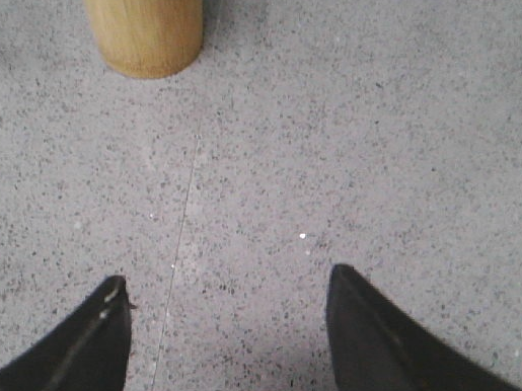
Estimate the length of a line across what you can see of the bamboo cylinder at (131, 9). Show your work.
Physical size ≈ 7.7 cm
Endpoints: (86, 9), (202, 9)
Size in pixels = 202 − 86 = 116 px
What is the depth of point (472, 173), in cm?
31.9
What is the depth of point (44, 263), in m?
0.285
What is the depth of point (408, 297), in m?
0.277
